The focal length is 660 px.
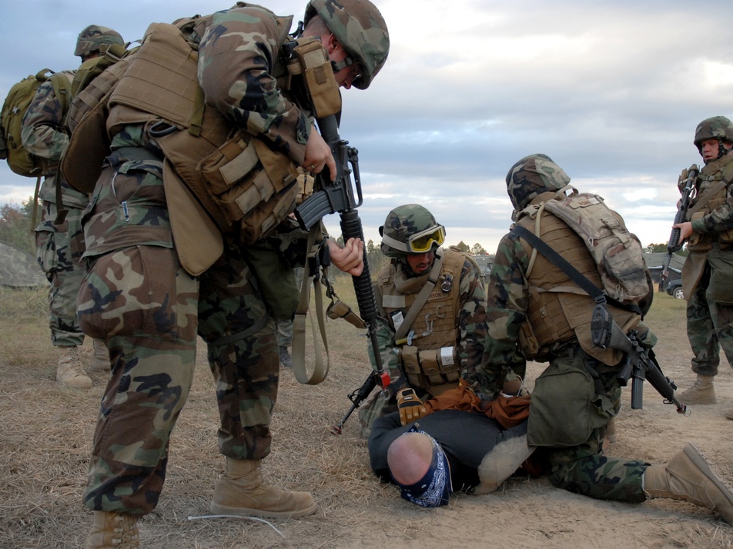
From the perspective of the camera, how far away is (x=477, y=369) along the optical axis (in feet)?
12.9

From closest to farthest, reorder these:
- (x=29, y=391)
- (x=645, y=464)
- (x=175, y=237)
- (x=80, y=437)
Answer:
(x=175, y=237), (x=645, y=464), (x=80, y=437), (x=29, y=391)

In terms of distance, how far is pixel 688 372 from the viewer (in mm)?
7584

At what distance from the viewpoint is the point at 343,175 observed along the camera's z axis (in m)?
2.92

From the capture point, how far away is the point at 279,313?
9.57 ft

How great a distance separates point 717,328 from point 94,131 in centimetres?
541

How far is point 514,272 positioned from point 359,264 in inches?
44.1

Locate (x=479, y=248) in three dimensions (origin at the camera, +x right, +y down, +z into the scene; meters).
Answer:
(3.66, -0.84, 21.45)

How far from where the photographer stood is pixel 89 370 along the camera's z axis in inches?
229

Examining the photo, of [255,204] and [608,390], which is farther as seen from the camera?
[608,390]

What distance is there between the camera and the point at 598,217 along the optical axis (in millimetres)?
3461

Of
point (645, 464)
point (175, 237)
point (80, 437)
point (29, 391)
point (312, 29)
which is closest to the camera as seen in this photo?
point (175, 237)

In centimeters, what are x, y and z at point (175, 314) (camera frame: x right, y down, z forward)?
(-66, 14, 227)

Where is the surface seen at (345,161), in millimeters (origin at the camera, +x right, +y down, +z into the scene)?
(-94, -502, 2920)

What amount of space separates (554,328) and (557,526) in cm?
101

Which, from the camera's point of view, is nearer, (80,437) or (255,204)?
(255,204)

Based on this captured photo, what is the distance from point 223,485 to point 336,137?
1652 millimetres

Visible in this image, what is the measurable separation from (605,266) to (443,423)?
122 centimetres

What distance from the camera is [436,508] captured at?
10.9 ft

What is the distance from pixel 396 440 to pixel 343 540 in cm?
70

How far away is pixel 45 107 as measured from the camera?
16.4 ft

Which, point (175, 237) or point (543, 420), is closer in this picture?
point (175, 237)

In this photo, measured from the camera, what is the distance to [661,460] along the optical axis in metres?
4.12
